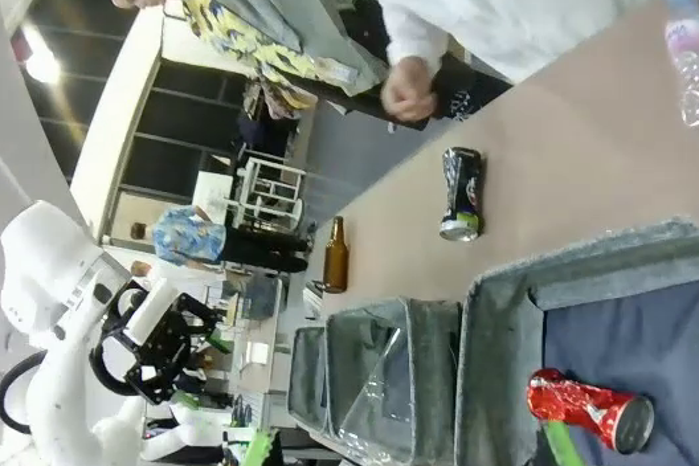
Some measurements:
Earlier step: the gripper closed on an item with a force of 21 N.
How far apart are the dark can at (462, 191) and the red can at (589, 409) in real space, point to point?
367 mm
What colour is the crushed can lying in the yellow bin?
Red, but the bin is grey.
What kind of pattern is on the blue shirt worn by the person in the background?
Floral
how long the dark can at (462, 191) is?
132 mm
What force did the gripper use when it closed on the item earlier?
The gripper used a force of 21 N.
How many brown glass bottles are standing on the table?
There is one brown glass bottle.
